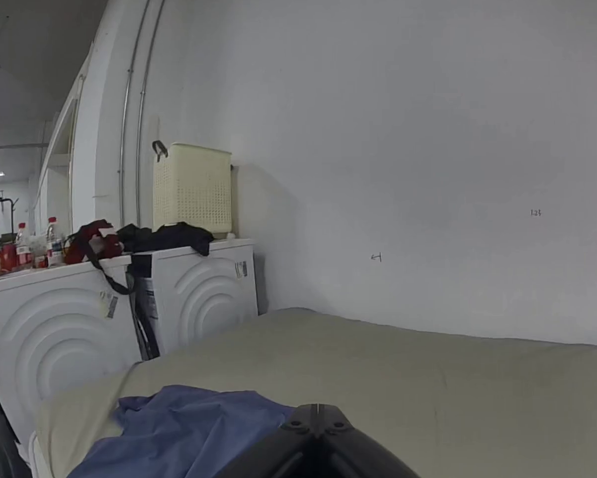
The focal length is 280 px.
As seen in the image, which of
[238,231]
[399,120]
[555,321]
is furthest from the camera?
[238,231]

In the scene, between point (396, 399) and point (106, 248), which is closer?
point (396, 399)

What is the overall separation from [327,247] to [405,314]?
1.497 ft

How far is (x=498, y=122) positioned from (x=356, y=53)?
708 mm

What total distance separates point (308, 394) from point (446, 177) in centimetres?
89.8

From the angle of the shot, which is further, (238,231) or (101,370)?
(238,231)

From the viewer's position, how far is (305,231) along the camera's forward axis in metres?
1.351

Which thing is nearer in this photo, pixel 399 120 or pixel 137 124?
pixel 399 120

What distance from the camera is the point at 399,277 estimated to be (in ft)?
3.573

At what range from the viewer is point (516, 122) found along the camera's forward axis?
2.613 ft

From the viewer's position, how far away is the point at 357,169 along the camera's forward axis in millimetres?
1187

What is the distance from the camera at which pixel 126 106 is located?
1579 mm

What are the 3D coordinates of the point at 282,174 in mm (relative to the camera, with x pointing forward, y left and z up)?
(1420, 82, 326)

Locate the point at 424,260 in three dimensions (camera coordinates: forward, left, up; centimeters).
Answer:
(102.9, -49.2, -7.3)

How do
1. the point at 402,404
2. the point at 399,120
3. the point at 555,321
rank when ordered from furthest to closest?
1. the point at 399,120
2. the point at 555,321
3. the point at 402,404

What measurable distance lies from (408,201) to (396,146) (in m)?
0.236

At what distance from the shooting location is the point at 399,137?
107.4 centimetres

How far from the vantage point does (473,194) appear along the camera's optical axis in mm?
915

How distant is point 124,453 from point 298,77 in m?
1.606

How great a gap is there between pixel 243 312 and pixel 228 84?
139.7 cm

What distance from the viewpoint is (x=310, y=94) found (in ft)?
4.287

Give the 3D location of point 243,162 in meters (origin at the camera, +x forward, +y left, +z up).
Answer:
(1.573, 0.312, 0.437)

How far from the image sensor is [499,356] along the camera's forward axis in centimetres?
64.7
